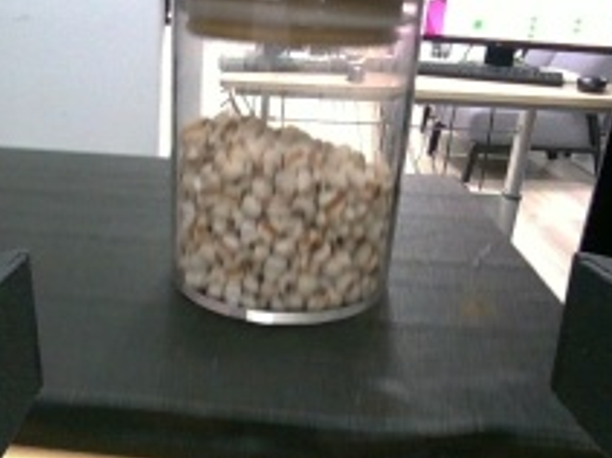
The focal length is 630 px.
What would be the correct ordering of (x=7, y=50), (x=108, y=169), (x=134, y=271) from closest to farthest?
(x=134, y=271), (x=108, y=169), (x=7, y=50)

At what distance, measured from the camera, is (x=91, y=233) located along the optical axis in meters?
0.223

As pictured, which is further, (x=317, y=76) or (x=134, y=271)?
(x=134, y=271)

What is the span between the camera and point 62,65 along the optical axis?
5.681 ft

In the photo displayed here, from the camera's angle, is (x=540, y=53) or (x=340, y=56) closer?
(x=340, y=56)

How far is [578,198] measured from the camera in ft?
11.303

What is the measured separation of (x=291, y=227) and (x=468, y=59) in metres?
1.911

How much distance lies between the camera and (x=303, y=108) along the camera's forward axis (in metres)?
0.159

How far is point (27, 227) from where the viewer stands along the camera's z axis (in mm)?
224

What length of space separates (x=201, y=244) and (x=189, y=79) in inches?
1.75

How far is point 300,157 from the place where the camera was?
0.161 metres

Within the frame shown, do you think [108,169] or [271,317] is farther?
[108,169]

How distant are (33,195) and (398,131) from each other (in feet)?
0.536

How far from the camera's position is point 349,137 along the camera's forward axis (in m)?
0.164

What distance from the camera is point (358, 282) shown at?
177mm

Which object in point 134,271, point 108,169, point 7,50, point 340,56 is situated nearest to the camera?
point 340,56

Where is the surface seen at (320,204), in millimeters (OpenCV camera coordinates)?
(3, -6, 164)

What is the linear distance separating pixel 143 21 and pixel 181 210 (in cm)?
172.2

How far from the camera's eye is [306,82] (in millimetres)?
157

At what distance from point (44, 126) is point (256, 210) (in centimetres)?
178.8

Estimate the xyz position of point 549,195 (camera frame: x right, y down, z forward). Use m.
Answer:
(1.254, -0.170, 3.437)

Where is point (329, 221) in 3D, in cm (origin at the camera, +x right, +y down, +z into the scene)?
(0.6, -0.2, 16.6)

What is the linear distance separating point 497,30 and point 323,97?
71.06 inches
